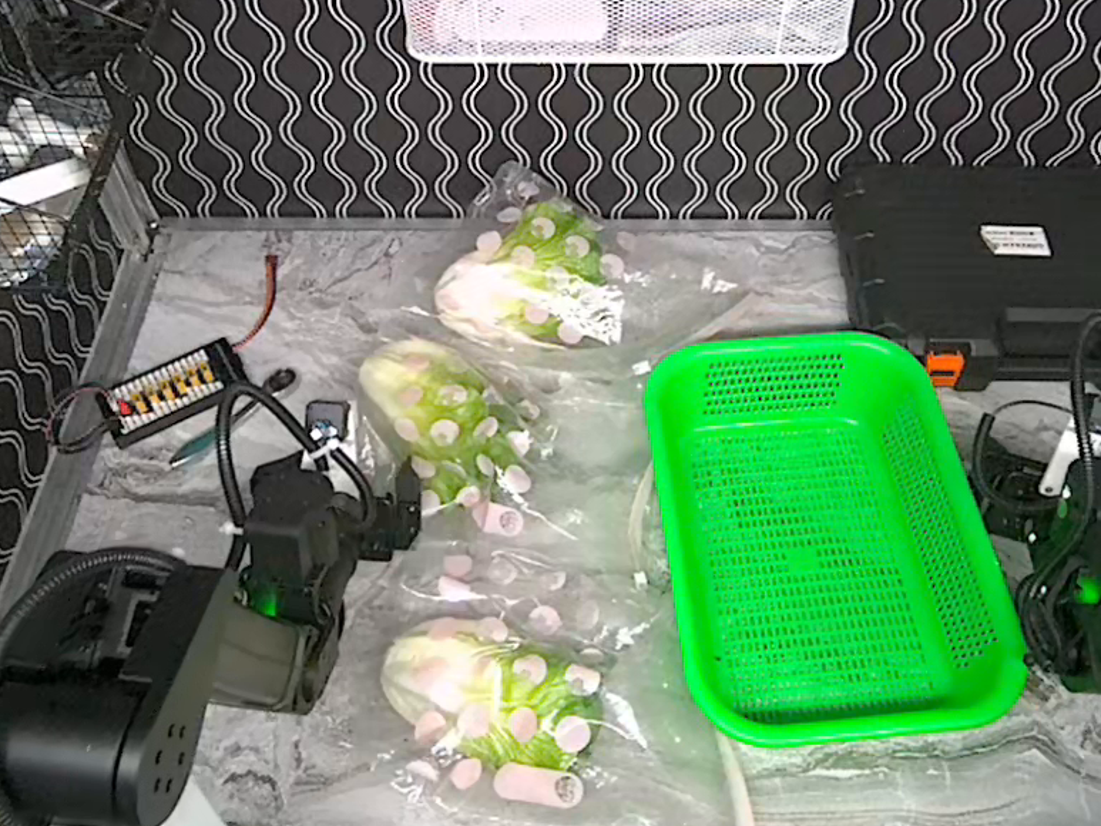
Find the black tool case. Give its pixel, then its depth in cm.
(1000, 275), 110.1 cm
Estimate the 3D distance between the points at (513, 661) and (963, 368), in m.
0.53
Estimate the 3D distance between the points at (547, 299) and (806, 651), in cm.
41.7
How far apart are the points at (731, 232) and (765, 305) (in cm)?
12.5
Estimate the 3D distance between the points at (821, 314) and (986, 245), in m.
0.18
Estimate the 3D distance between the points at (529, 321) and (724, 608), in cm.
34.8
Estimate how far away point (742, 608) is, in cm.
93.2
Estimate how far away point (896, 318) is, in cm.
104.2
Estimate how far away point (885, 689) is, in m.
0.89
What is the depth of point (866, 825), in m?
0.83
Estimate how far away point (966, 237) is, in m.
1.12
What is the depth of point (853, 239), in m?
1.14
